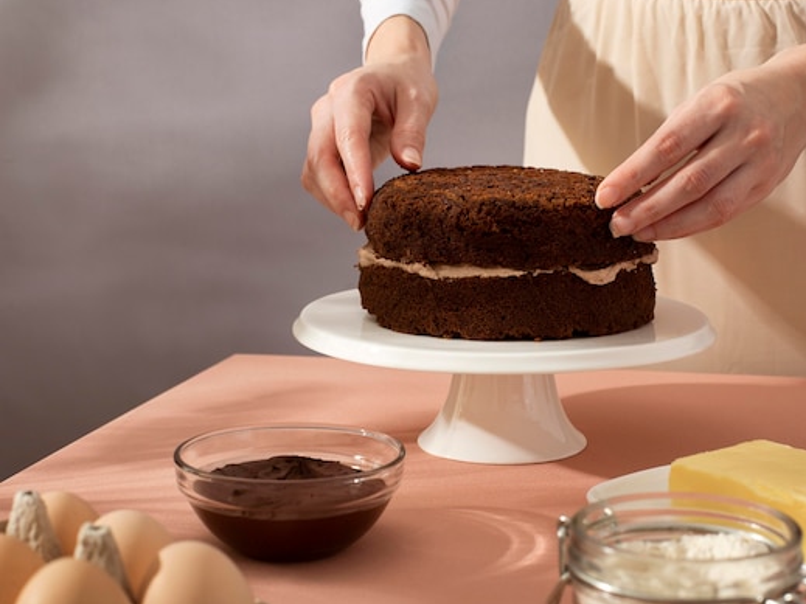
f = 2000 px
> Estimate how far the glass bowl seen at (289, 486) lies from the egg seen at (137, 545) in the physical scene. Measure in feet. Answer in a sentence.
That's roughly 0.4ft.
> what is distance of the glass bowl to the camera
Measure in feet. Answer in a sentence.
It's about 3.5ft away.
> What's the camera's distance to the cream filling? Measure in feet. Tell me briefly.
Roughly 4.3ft.
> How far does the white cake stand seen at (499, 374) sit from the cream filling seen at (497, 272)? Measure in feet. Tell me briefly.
Roughly 0.2ft.
